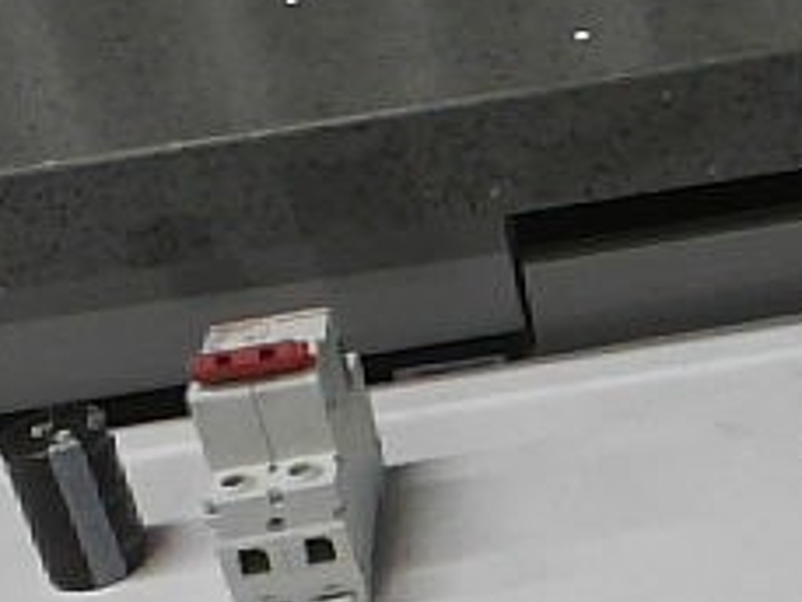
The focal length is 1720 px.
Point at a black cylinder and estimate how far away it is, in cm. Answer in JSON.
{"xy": [75, 502], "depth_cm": 48.2}
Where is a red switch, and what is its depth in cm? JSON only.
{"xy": [257, 362], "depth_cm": 45.0}
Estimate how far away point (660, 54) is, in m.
0.545
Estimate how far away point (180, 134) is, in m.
0.540
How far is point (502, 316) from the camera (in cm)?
58.3
